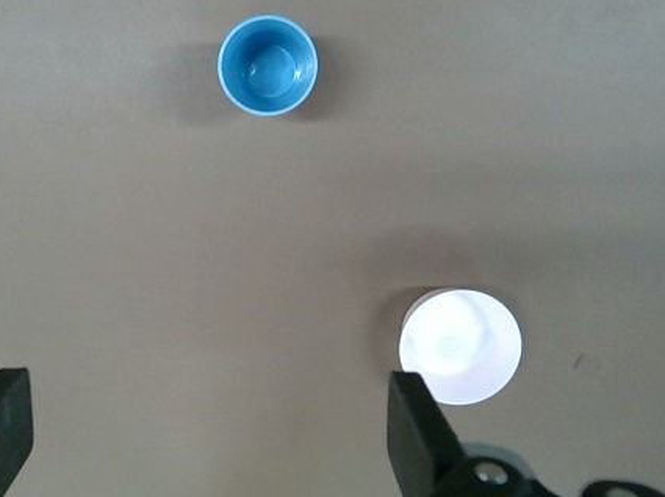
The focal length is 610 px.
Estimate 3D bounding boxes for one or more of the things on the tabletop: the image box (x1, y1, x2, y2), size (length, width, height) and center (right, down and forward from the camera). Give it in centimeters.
- blue cup: [217, 16, 318, 116]; [8.5, 8.5, 7.3]; [-5.9, -16.8, 55.2] cm

